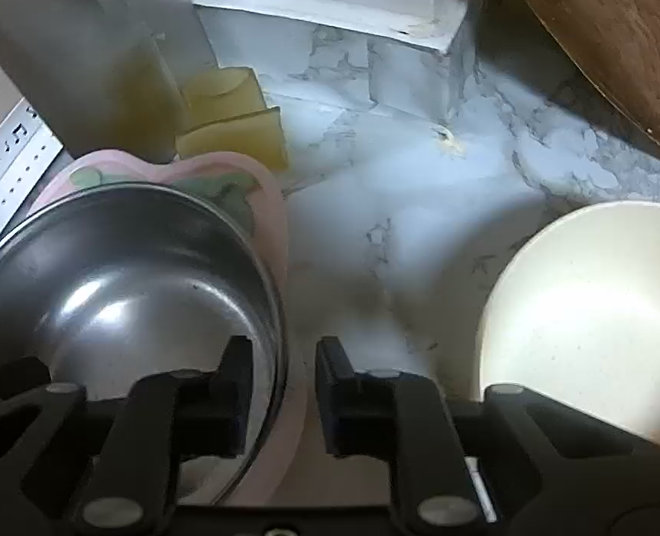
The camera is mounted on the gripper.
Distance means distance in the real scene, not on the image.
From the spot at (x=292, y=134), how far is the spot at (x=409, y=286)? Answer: approximately 9.9 centimetres
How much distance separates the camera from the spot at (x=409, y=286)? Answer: approximately 23.3 centimetres
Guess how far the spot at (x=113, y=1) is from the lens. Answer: approximately 21.0 centimetres
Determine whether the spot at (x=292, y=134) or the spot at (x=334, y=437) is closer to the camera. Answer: the spot at (x=334, y=437)
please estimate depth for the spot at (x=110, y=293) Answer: approximately 19.0 centimetres
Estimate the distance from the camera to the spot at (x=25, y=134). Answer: approximately 22.0 centimetres
